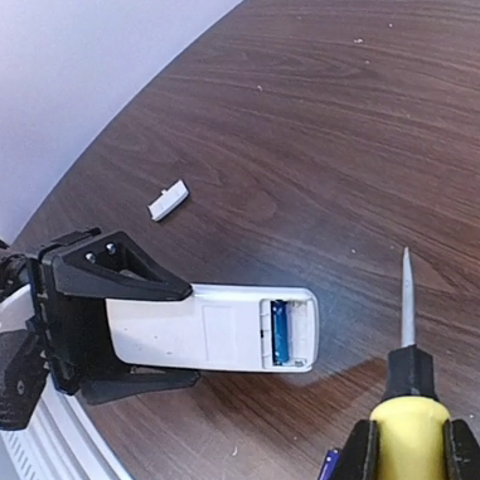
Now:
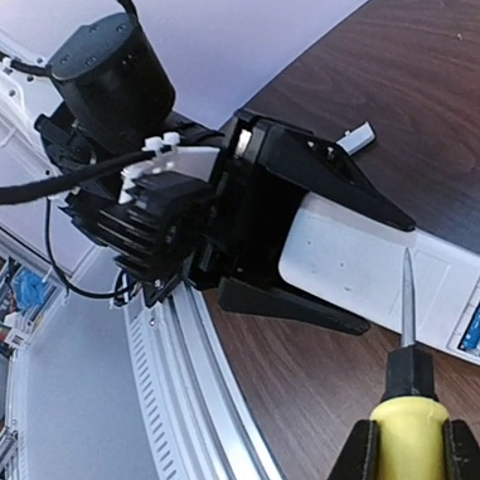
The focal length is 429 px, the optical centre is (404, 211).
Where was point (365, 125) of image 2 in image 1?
[179, 182]
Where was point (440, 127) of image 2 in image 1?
[244, 178]
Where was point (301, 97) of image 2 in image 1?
[120, 159]
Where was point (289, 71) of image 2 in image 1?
[107, 132]
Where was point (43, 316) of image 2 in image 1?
out of view
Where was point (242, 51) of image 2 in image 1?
[62, 114]
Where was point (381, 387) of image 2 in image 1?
[227, 418]
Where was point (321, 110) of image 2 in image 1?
[139, 170]
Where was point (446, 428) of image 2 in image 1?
on the gripper
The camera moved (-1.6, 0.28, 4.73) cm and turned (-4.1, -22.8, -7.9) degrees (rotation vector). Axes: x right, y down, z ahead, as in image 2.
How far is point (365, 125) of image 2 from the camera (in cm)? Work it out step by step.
In image 1: (179, 182)
Lens distortion: too large to triangulate
Depth ≈ 44.4 cm
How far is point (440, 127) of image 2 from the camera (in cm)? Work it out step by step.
In image 1: (244, 178)
Lens distortion: too large to triangulate
Depth ≈ 39.2 cm
